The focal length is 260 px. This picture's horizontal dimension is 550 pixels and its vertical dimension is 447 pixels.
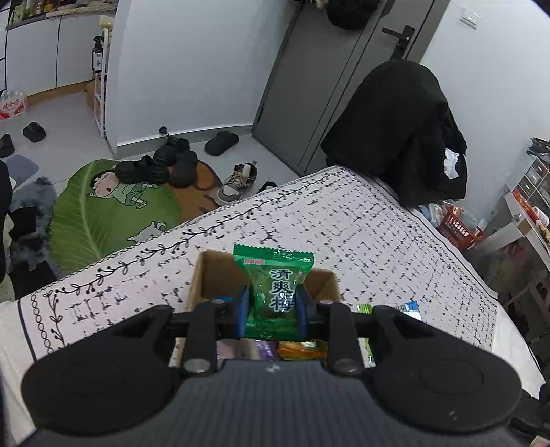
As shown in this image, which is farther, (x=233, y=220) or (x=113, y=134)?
(x=113, y=134)

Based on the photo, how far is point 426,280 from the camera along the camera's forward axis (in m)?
0.474

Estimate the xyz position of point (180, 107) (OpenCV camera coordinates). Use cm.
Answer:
(-48.4, -64.3, 117.8)

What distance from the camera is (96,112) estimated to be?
1.175 metres

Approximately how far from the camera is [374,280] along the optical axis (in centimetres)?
43.4

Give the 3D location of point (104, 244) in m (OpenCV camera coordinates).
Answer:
(-0.609, 0.054, 0.781)

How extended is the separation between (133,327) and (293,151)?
1507 millimetres

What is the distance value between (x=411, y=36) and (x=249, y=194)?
1.096 metres

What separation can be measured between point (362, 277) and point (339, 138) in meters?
0.480

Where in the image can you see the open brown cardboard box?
(206, 275)

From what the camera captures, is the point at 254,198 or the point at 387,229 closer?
the point at 254,198

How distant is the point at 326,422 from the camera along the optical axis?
0.041 m

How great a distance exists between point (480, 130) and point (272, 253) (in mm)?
1109

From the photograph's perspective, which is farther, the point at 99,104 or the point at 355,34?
the point at 99,104

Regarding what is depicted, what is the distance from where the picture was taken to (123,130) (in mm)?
1040

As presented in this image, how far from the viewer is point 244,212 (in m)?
0.446

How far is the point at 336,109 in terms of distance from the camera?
120.0 cm

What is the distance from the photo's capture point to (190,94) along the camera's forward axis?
1.157m
